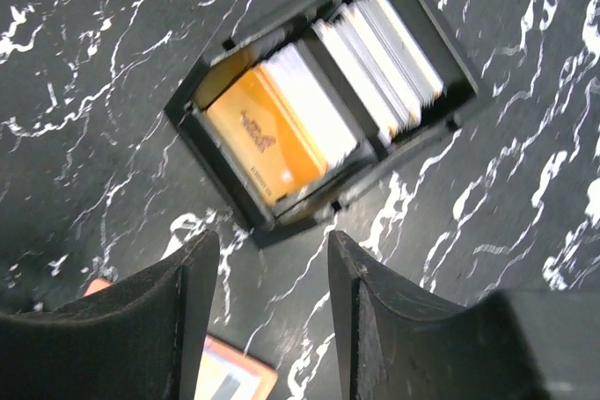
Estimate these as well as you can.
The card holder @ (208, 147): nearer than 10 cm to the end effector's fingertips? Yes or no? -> No
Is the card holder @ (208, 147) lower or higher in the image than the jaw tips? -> Higher
